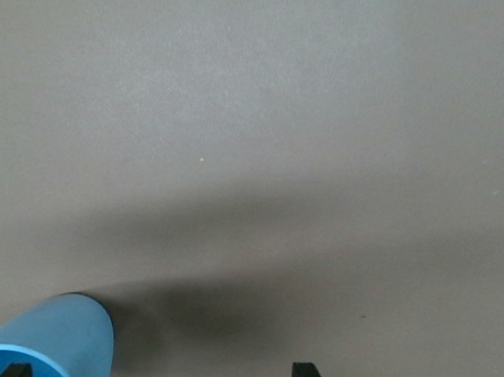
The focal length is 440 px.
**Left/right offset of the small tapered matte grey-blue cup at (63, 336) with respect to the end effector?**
Left by 6 cm

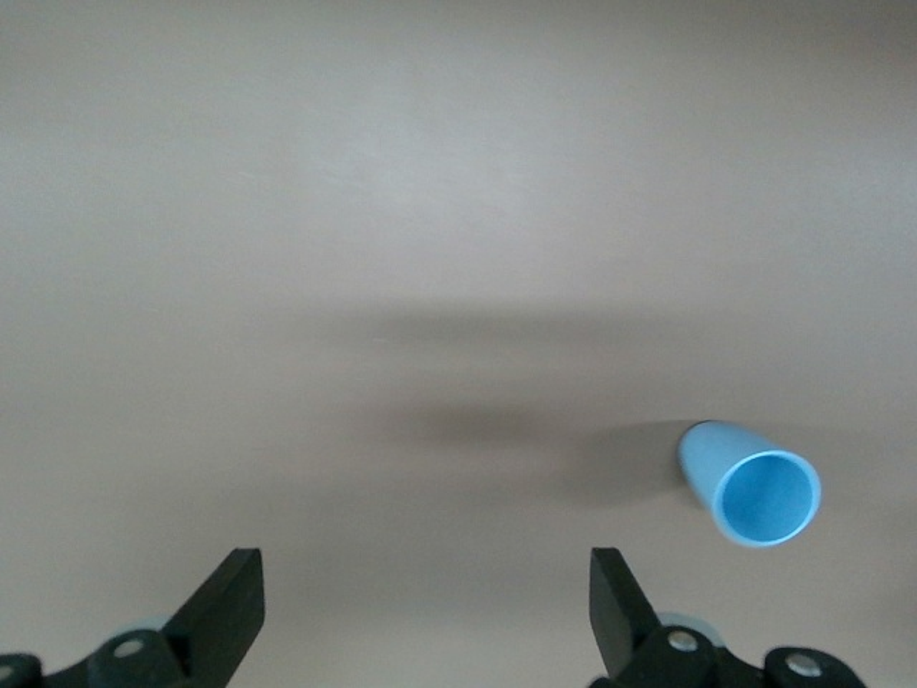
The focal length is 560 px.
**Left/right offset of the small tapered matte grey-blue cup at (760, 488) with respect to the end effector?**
Right by 26 cm

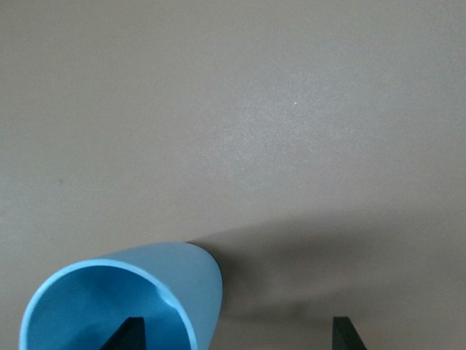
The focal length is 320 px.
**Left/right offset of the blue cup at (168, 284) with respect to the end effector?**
Left by 3 cm

